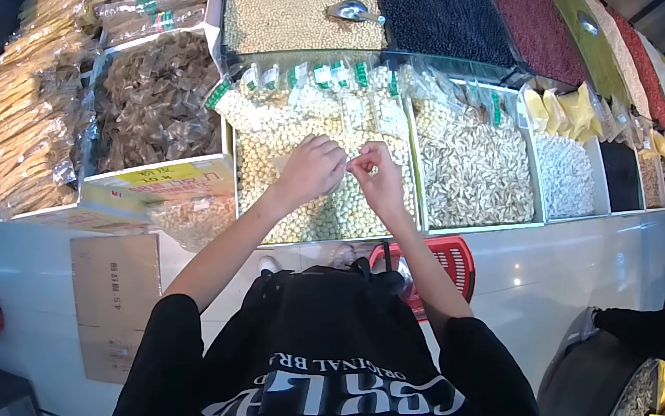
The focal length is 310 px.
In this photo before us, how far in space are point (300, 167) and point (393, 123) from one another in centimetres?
31.6

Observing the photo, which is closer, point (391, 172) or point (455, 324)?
point (455, 324)

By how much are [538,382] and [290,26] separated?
279.1 cm

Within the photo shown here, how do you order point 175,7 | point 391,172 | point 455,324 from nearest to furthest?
point 455,324
point 391,172
point 175,7

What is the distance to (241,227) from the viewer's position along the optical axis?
404 millimetres

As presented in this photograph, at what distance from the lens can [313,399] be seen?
22.2 centimetres

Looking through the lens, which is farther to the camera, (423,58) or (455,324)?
(423,58)

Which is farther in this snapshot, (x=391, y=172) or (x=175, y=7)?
(x=175, y=7)

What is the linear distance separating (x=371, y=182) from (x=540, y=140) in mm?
778

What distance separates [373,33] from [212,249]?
631mm

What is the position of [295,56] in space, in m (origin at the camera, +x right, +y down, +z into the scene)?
(-0.076, -0.349, 0.646)

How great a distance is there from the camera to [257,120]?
65.2 centimetres

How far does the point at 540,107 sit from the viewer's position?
2.649 feet

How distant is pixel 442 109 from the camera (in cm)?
68.9

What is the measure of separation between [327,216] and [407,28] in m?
0.512

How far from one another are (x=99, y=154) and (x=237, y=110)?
0.402 m

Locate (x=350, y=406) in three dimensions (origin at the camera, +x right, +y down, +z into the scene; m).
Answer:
(0.020, 0.163, 0.218)

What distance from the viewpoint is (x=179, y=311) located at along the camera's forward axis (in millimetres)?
321

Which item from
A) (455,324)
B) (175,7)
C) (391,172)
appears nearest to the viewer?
(455,324)

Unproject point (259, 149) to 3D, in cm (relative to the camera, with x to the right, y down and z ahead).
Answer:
(-16.3, -13.3, 68.3)

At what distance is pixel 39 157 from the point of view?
47.6cm

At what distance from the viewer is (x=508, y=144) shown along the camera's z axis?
80.3 centimetres

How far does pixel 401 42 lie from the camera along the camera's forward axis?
669 millimetres
